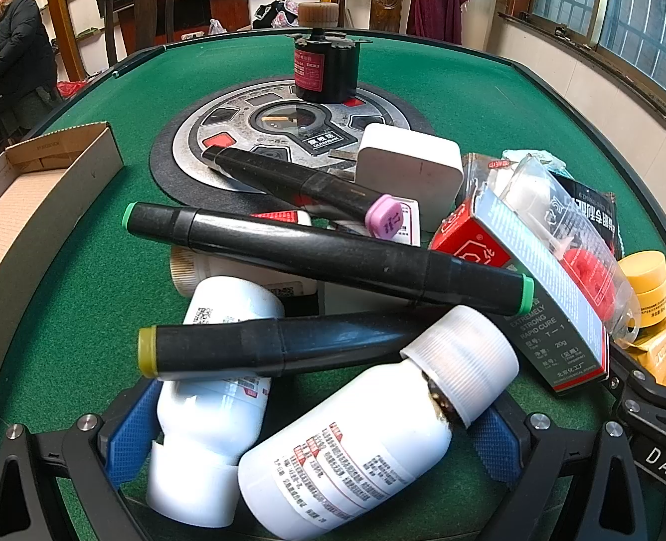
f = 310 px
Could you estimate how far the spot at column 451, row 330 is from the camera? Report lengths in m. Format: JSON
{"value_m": 0.075}

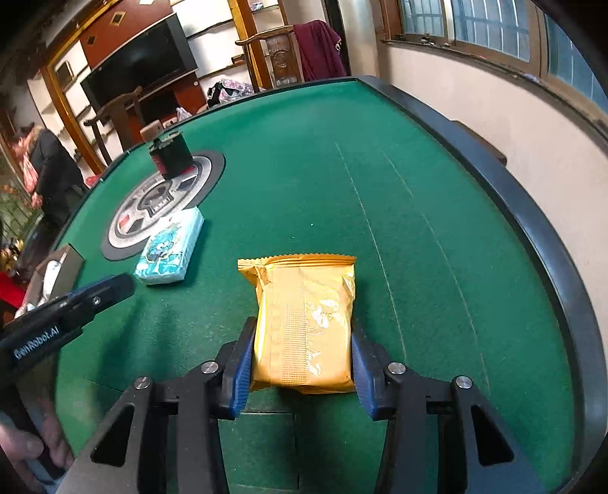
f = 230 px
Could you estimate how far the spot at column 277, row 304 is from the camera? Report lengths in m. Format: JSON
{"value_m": 0.114}

